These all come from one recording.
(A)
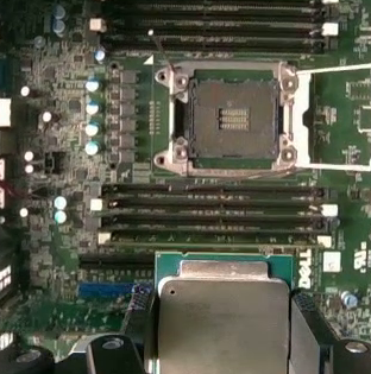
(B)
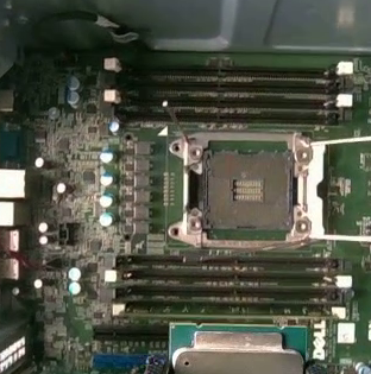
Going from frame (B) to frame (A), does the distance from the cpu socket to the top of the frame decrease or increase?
Decrease

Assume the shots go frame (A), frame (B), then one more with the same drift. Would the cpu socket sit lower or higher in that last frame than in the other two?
Lower

